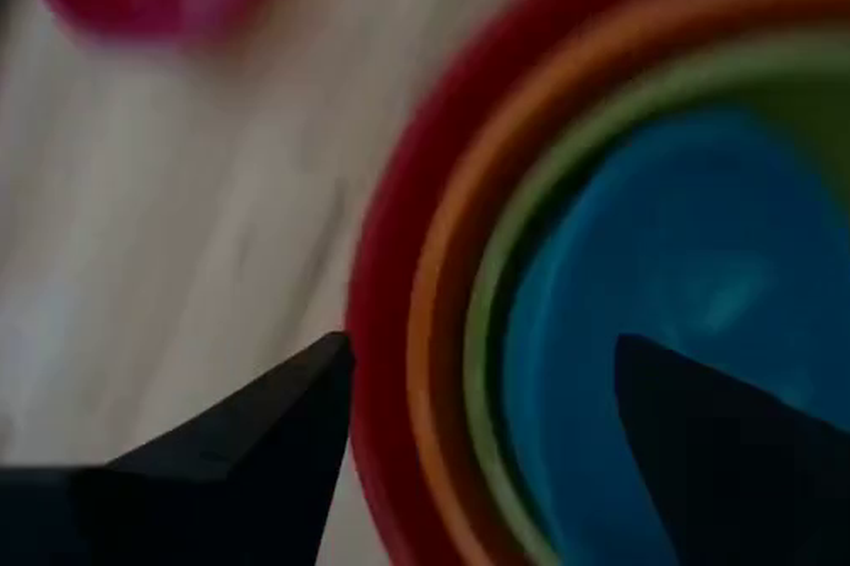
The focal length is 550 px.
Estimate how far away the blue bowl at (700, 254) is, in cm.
17.2
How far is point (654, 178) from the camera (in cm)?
17.2
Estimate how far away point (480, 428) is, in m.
0.165
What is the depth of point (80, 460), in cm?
30.4
